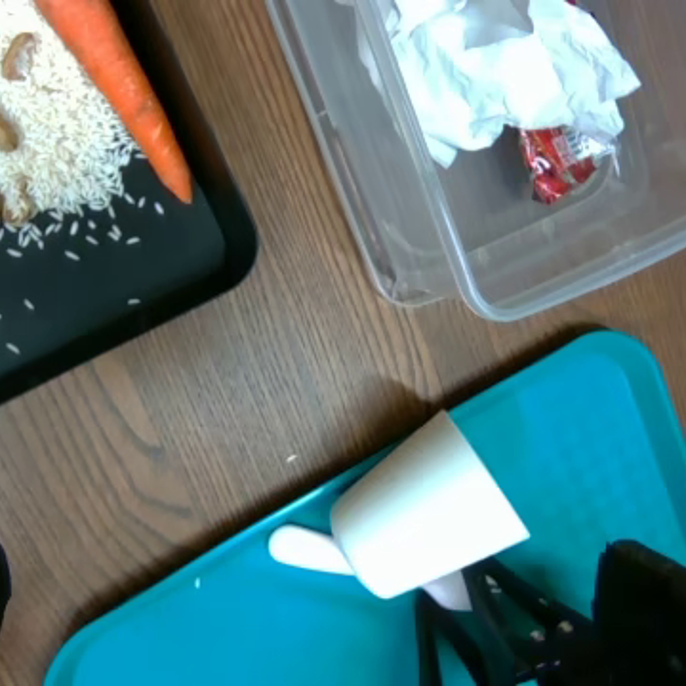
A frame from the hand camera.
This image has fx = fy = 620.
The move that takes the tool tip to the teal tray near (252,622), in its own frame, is 29 millimetres left, 230 millimetres down and 180 millimetres forward.
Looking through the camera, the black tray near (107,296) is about 316 millimetres away.
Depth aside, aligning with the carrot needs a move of 97 millimetres left and 77 millimetres up.
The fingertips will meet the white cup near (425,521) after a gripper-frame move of 62 millimetres right, 143 millimetres down and 169 millimetres forward.
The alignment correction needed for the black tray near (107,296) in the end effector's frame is 99 millimetres left and 45 millimetres down.
